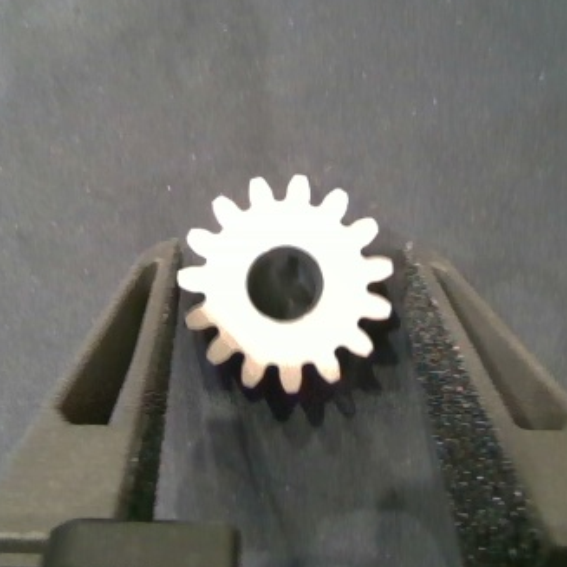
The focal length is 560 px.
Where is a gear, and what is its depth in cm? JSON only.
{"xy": [283, 278], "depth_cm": 13.6}
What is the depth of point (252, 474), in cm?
13.4
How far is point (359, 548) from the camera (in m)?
0.132
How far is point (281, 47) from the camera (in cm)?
13.9
